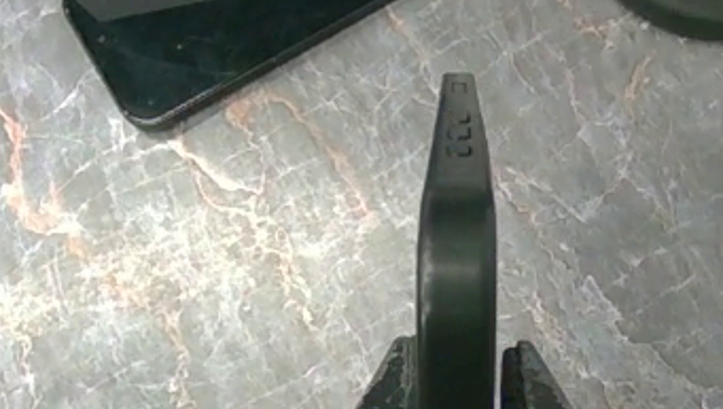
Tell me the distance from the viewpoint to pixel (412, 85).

around 14.3 in

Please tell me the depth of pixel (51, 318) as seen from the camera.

around 14.0 in

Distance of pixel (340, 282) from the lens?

around 13.6 in

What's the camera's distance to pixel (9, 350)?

around 14.0 in

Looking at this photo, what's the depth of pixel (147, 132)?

around 14.6 in

